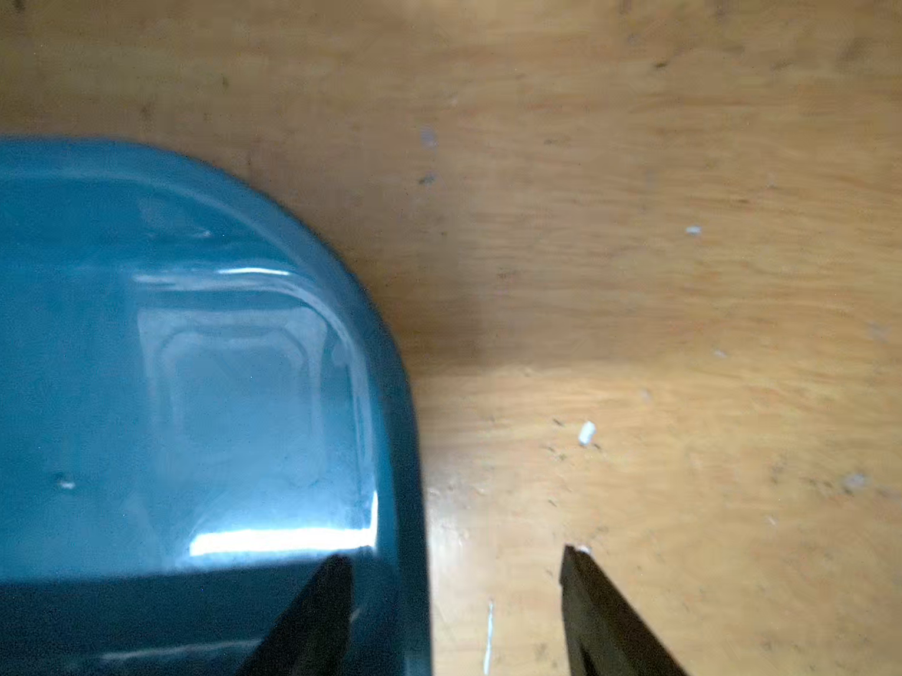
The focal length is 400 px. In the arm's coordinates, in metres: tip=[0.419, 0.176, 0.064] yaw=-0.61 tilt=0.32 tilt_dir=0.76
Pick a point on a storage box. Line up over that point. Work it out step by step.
Storage box: at (118, 367)
Where the gripper would land: (435, 481)
Gap right in the picture ≈ -0.100 m
Gap up in the picture ≈ 0.040 m
Picture right, in the arm's axes = (cos(yaw), sin(yaw)) = (cos(-0.61), sin(-0.61)) = (0.820, -0.573)
Picture up, in the arm's axes = (-sin(yaw), cos(yaw)) = (0.573, 0.820)
Move = gap right · picture right + gap up · picture up = -0.100 · (0.820, -0.573) + 0.040 · (0.573, 0.820) = (-0.059, 0.090) m
Goal = tip + move = (0.419, 0.176) + (-0.059, 0.090) = (0.360, 0.266) m
Distance to move = √((-0.059)² + 0.090²) = 0.108 m
Lined up to begin with (within 0.02 m)? 0.108 ≥ 0.02, so no
